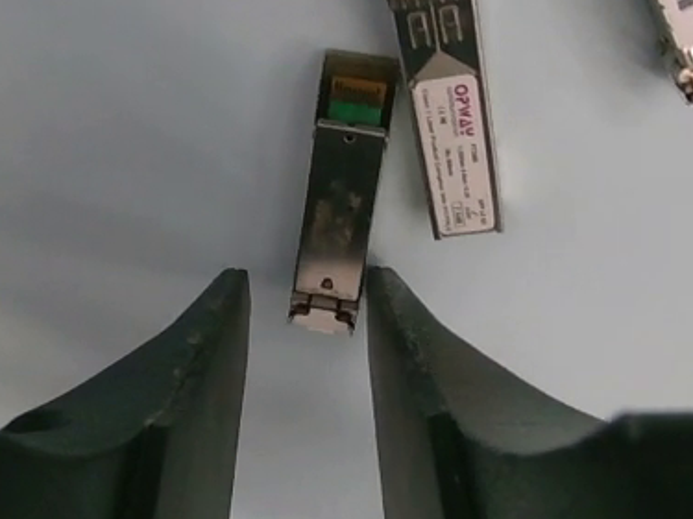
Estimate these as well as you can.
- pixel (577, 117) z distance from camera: 129 millimetres
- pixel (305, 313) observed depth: 150 millimetres
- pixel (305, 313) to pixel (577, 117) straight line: 65 millimetres
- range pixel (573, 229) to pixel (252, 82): 69 millimetres
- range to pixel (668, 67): 121 millimetres
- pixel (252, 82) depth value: 130 millimetres
